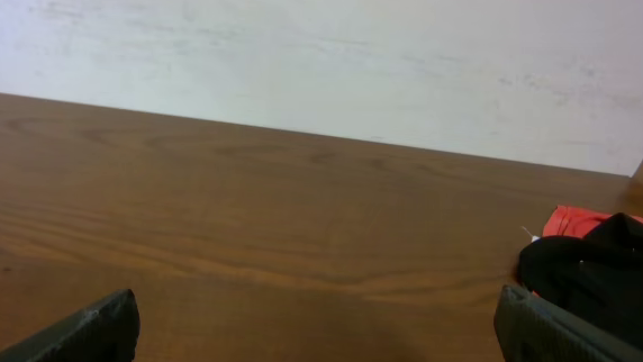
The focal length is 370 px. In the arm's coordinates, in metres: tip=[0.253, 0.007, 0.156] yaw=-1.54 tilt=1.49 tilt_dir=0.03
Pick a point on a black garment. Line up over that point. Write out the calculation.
Black garment: pixel (608, 269)
Spot straight below the gripper: below the picture
Error right in the picture ≈ 0.280 m
Error up in the picture ≈ 0.188 m
Picture right, in the arm's axes = (cos(yaw), sin(yaw)) = (cos(-1.54), sin(-1.54)) = (0.031, -1.000)
Picture up, in the arm's axes = (-sin(yaw), cos(yaw)) = (1.000, 0.031)
Move = error right * picture right + error up * picture up = 0.280 * (0.031, -1.000) + 0.188 * (1.000, 0.031) = (0.197, -0.274) m
Target = tip + move = (0.253, 0.007) + (0.197, -0.274) = (0.450, -0.267) m
Length of the move = sqrt(0.197^2 + (-0.274)^2) = 0.337 m
Already lined up (within 0.02 m)? 0.337 >= 0.02, so no
